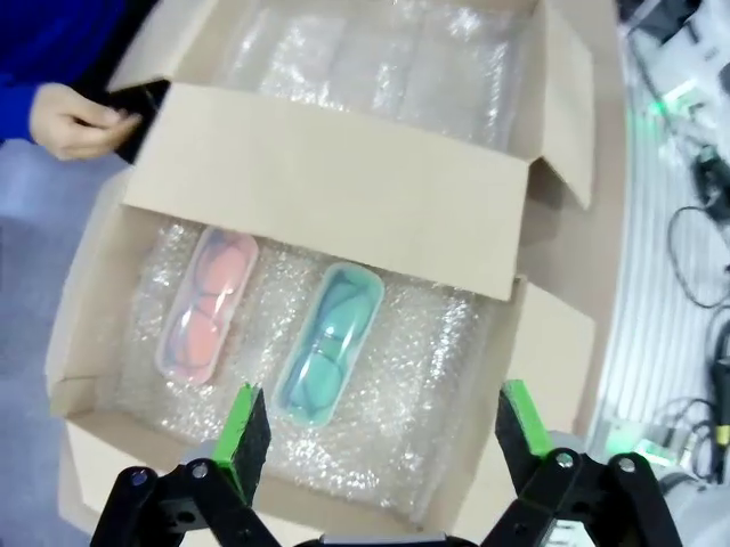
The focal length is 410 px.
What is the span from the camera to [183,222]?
0.419 meters

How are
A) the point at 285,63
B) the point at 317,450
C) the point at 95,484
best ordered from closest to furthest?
the point at 95,484
the point at 317,450
the point at 285,63

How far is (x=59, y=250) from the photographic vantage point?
4.238ft

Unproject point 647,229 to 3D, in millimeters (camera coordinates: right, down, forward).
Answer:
(494, -88, 601)

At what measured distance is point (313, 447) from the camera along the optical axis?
1.305 ft

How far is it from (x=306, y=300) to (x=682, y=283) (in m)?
0.659

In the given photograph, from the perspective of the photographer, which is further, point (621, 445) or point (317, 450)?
point (621, 445)

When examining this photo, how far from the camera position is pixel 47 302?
1.271 metres

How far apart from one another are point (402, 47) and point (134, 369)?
489mm

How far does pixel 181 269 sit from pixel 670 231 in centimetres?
78.0

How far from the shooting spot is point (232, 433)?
10.7 cm

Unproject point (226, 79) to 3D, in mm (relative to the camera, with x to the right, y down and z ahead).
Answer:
(-161, -234, 426)

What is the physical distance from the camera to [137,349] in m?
0.402

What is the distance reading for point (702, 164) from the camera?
615 mm

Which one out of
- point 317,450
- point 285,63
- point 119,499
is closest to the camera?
point 119,499

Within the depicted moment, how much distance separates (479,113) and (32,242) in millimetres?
1711

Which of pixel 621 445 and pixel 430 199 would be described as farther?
pixel 621 445

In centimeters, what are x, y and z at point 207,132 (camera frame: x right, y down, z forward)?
(-14.3, -13.4, 34.3)

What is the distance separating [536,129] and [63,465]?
0.652m

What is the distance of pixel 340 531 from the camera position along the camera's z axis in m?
0.306

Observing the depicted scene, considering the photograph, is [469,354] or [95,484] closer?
[95,484]

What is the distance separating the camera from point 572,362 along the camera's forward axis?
0.351m

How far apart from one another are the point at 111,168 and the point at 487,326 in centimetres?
150.4
